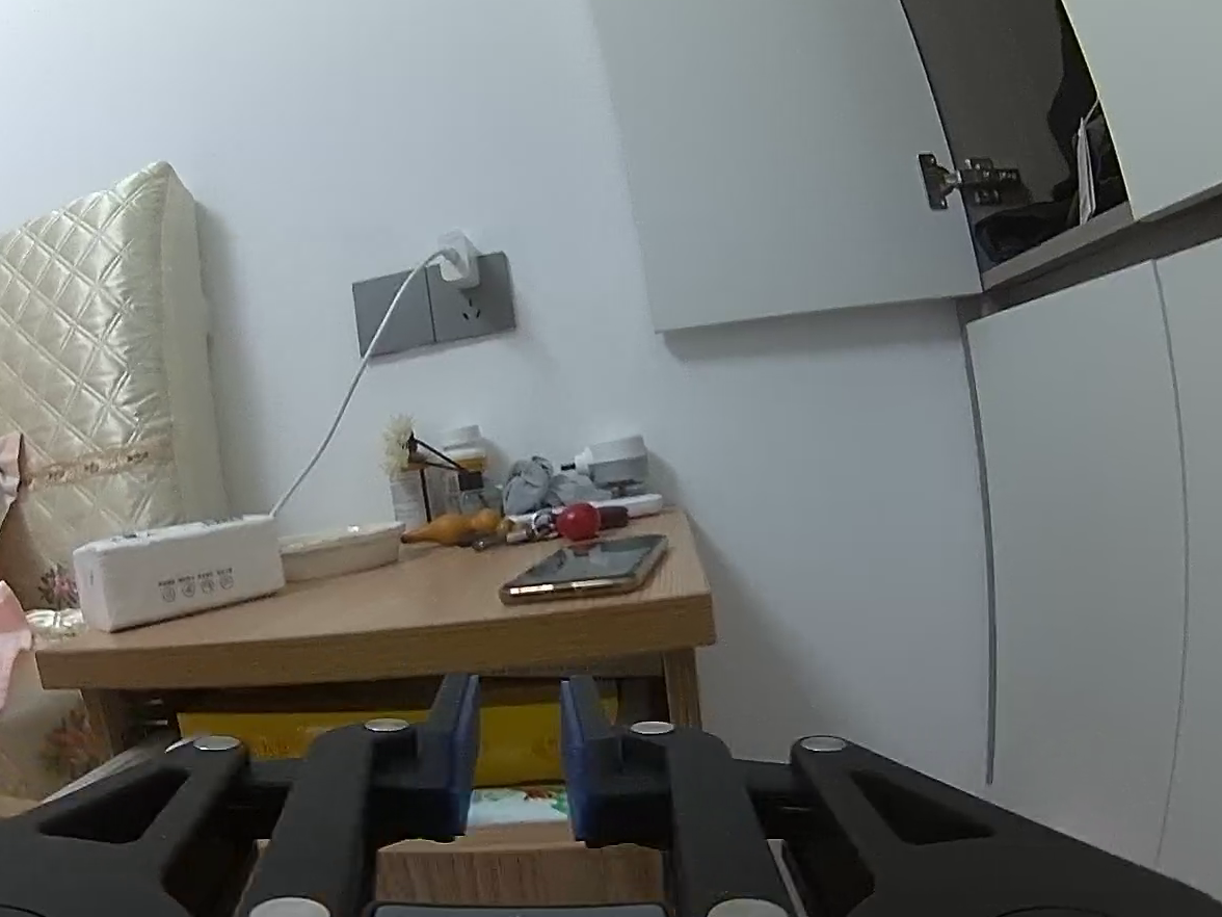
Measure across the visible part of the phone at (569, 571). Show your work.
Actual size ≈ 8.0 cm
Opposite edges: (512, 579), (660, 559)
Size in pixels = √((660 - 512)² + (579 - 559)²) = 149 px
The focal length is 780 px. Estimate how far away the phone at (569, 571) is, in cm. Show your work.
Distance = focal length × actual size / size in pixels = 780 × 8.0 / 149 = 41.9 cm
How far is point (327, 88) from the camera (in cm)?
81.6
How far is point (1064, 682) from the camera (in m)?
0.56
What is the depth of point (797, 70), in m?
0.69
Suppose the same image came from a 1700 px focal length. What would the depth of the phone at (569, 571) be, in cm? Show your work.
Distance = focal length × actual size / size in pixels = 1700 × 8.0 / 149 = 91.3 cm
